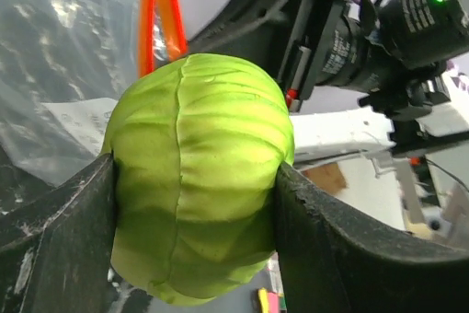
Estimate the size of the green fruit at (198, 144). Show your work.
Actual size ≈ 8.3 cm
Edges: (191, 55), (211, 299)
Size in the image = √((211 - 191)² + (299 - 55)²) = 245 px
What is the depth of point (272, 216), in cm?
12.5
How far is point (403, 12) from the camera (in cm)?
27.2
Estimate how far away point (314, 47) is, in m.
0.259
